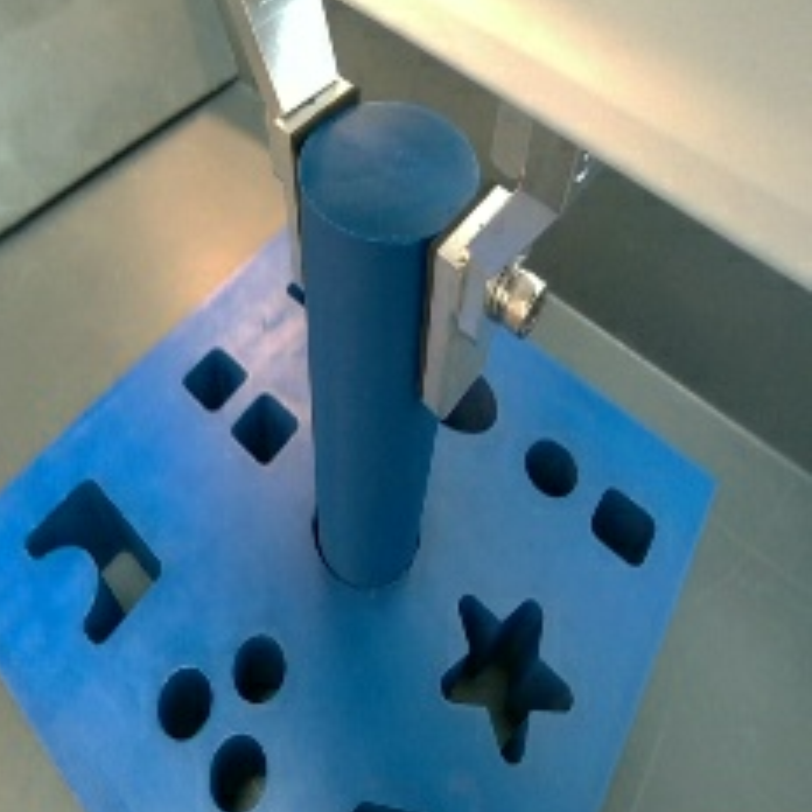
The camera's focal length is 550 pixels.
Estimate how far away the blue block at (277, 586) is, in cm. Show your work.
Real size ≈ 24.6 cm
Edges: (21, 477), (626, 736)
Apparent size = sqrt((626 - 21)^2 + (736 - 477)^2) = 658 px
Distance from the camera = focal length * real size / apparent size = 550 * 24.6 / 658 = 20.6 cm
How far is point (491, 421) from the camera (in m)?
0.260
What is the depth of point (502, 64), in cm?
8.1
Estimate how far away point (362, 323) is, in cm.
12.2
